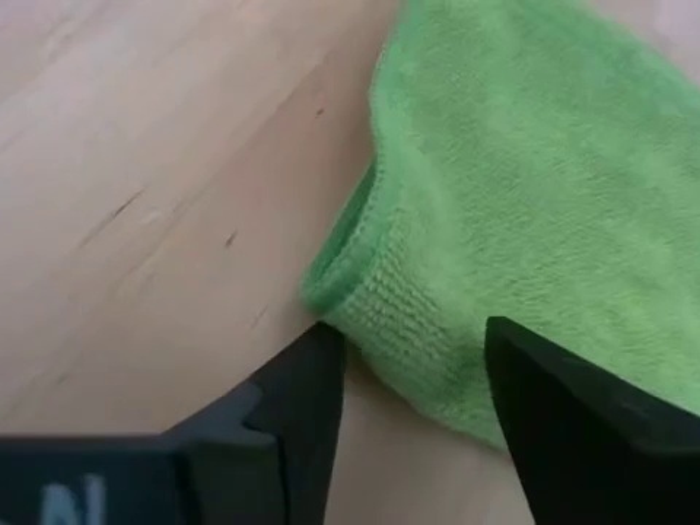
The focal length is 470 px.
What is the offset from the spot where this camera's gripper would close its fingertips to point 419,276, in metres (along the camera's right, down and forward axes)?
(0.003, -0.015, 0.002)

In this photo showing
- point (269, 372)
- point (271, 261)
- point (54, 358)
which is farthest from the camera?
point (271, 261)

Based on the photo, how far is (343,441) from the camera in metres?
0.112

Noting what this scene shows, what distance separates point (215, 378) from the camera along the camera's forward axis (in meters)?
0.109

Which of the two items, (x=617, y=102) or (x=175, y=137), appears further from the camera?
(x=617, y=102)

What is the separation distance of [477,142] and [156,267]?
95 mm

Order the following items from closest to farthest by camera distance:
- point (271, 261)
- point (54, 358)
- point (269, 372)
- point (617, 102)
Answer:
point (269, 372)
point (54, 358)
point (271, 261)
point (617, 102)

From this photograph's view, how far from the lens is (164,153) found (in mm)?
121

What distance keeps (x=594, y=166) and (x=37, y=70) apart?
160 mm

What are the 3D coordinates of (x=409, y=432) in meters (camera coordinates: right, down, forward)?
(0.015, 0.043, 0.118)

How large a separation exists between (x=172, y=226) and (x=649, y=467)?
10.5 centimetres

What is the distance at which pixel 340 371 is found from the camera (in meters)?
0.103

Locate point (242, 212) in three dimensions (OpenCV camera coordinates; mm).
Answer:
(-28, -13, 123)

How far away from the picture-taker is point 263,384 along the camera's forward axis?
0.073 m

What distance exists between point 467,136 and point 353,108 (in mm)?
35

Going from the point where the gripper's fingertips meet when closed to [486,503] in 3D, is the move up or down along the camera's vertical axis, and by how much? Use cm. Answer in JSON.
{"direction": "down", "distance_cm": 4.4}

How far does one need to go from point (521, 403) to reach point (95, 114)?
0.117 m

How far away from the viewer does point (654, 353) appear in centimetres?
13.7

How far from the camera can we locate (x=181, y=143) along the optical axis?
0.123 m

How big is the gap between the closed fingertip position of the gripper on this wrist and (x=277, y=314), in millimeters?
32

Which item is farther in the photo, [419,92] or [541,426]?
[419,92]

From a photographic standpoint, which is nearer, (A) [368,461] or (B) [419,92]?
(A) [368,461]

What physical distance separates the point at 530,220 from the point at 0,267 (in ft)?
0.435

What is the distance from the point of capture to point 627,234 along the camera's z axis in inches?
5.82

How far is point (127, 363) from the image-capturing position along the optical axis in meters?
0.104

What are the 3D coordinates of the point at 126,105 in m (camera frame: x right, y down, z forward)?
(-0.057, -0.040, 0.121)

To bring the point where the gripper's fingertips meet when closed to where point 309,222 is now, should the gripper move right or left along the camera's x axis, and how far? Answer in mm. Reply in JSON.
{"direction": "left", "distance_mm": 24}
